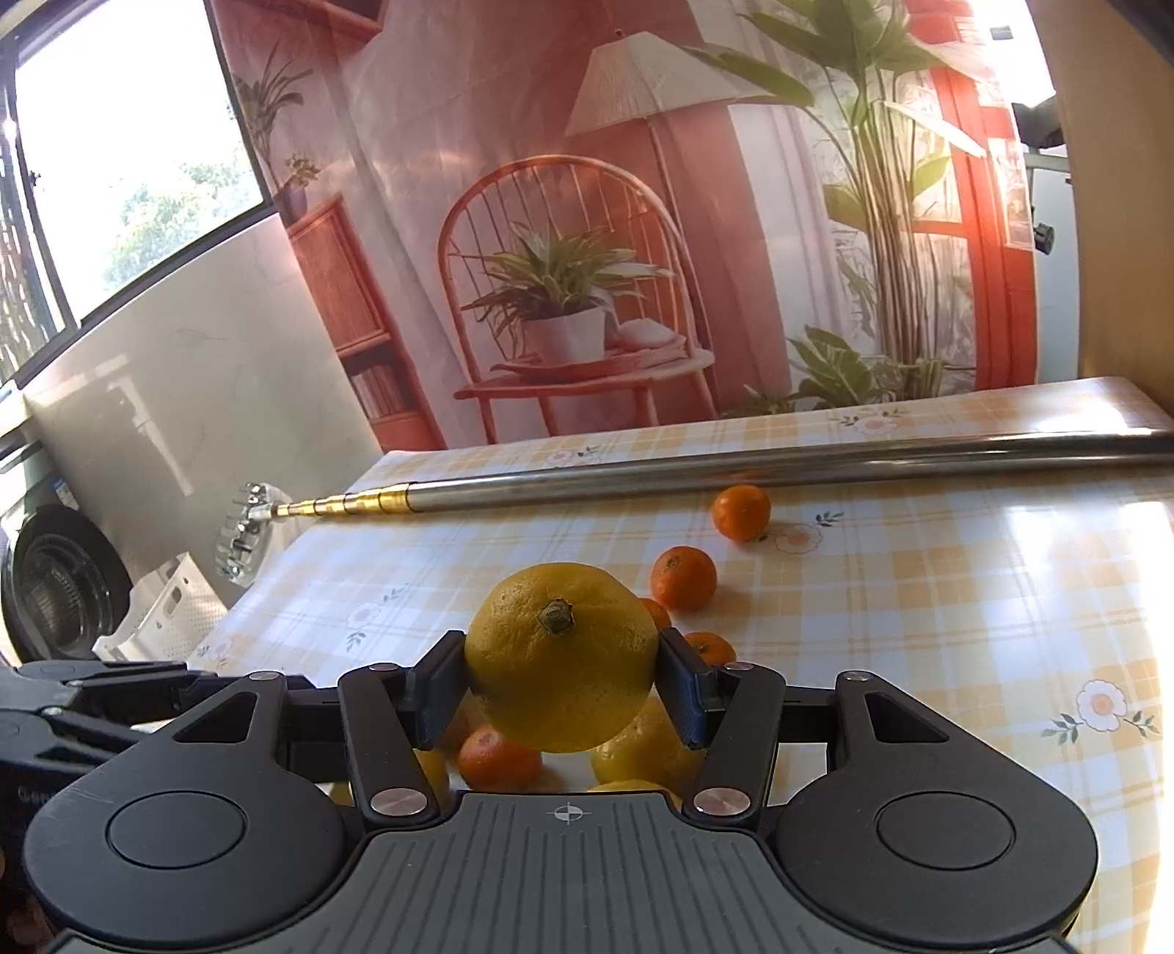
I need the image direction: is the large yellow citrus near 562,654 up or down from the telescopic metal pole near 661,478 in this shot? Format: JSON
=> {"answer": "down"}
The telescopic metal pole near 661,478 is the goal; which way does the large yellow citrus near 562,654 move relative to the camera: farther or closer? Format: JSON
=> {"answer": "farther"}
Do you think the large yellow citrus near 562,654 is too wide for the gripper fingers if they open to 2 cm? Format: JSON
=> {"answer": true}
